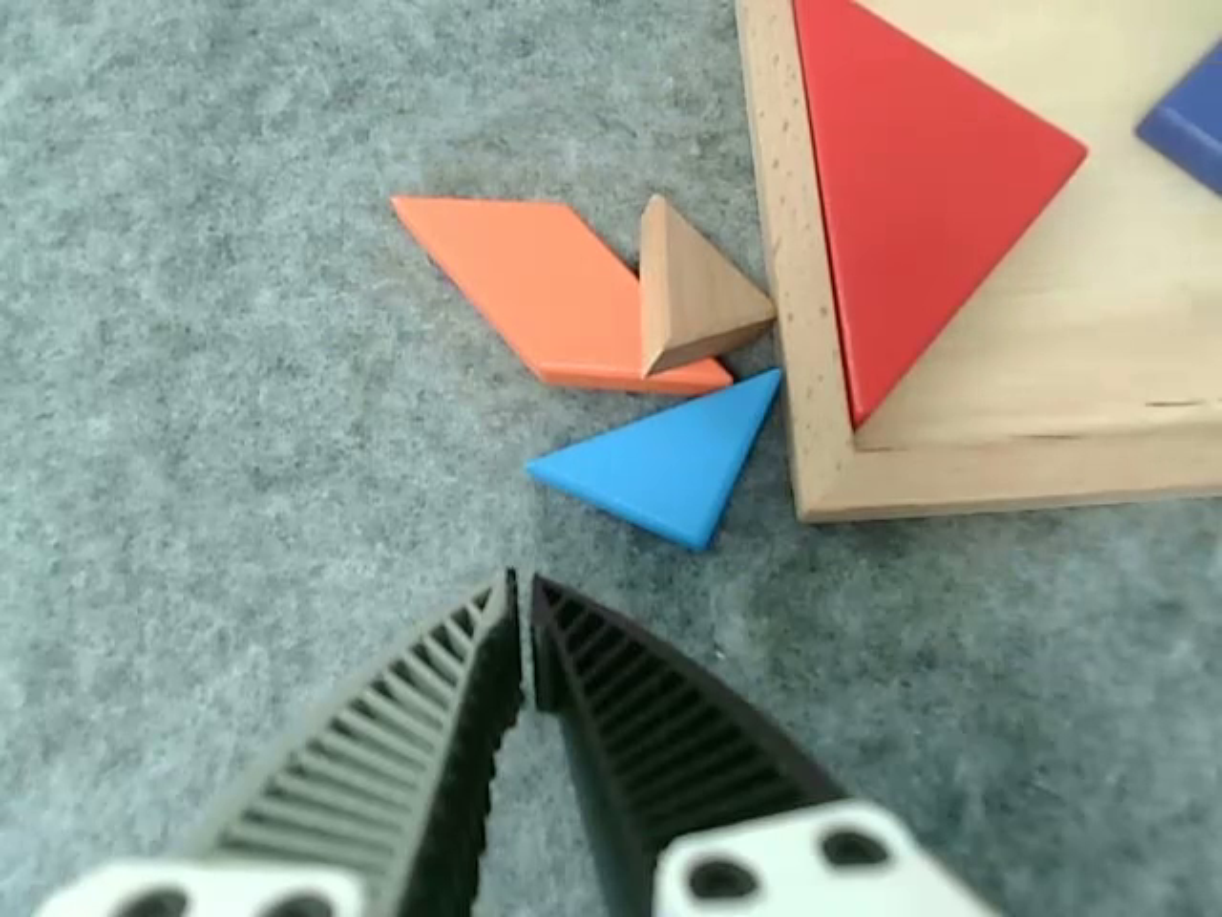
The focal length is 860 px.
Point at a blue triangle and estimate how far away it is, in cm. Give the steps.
Position in the image: (671, 459)
Edge pixels: (651, 415), (702, 549)
Size in the image = sqrt((702 - 651)**2 + (549 - 415)**2) = 143 px
True size ~ 2.5 cm
Depth = focal length * true size / size in the image = 860 * 2.5 / 143 = 15.0 cm
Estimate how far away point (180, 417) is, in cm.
16.9
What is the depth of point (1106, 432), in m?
0.15
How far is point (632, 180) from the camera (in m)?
0.17
